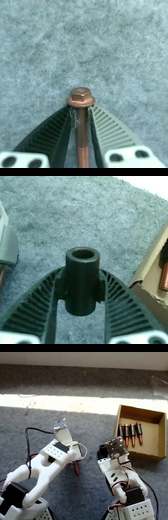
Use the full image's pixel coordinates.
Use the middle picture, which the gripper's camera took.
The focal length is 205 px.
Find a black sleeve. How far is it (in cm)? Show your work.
Location: (82, 280)
Endpoints: (79, 316), (84, 247)
Size in pixels = √((84 − 79)² + (316 − 247)²) = 69 px
Actual size ≈ 3.8 cm
Distance from the camera = focal length × actual size ÷ size in pixels = 205 × 3.8 ÷ 69 = 11.3 cm
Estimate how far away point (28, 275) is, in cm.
19.7
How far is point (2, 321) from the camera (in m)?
0.08
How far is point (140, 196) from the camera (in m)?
0.26
